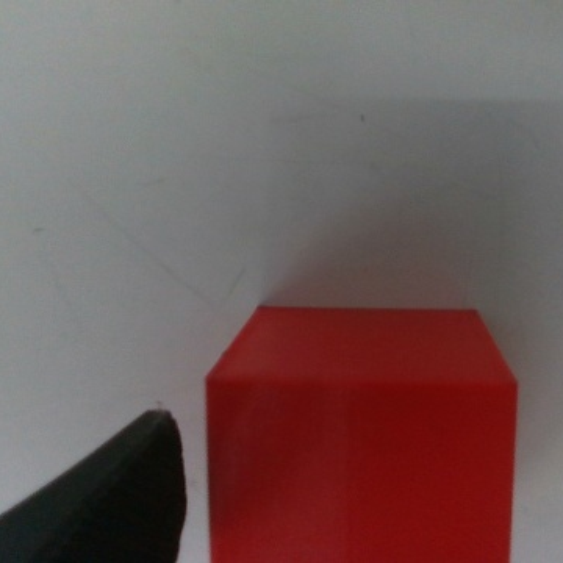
side shift to align with the red cube at pixel (362, 396): Left: 0.2 inches.
